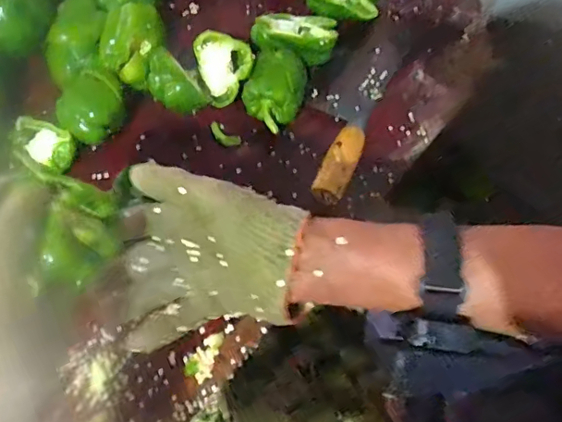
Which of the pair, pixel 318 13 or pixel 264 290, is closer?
pixel 264 290

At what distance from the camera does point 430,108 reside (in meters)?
0.56

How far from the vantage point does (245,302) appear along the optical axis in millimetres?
342

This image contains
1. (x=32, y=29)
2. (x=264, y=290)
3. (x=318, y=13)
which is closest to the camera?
(x=264, y=290)

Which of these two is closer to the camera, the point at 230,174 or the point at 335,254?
the point at 335,254

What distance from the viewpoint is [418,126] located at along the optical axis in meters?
0.56

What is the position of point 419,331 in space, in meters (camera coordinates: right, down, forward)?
(0.079, 0.069, 0.315)

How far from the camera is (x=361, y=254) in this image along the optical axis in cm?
32.4

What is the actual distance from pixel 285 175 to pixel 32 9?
0.31 metres

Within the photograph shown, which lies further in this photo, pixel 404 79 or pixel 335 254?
pixel 404 79

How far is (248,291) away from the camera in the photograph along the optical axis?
0.34 meters

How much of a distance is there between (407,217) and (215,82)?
24.0 centimetres

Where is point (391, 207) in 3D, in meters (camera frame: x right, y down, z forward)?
(0.109, -0.004, 0.528)

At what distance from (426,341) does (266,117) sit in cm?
29.6

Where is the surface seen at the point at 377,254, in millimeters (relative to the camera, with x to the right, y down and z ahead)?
(58, 25, 322)

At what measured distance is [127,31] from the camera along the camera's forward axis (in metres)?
0.51

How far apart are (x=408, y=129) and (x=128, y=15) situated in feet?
1.04

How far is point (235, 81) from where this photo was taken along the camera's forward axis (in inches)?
20.90

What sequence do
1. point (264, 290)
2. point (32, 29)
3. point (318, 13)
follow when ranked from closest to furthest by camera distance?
1. point (264, 290)
2. point (32, 29)
3. point (318, 13)

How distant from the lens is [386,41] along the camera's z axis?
0.60m

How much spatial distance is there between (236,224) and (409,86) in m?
0.33

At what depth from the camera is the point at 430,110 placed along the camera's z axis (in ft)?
1.85

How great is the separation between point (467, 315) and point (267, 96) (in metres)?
0.29
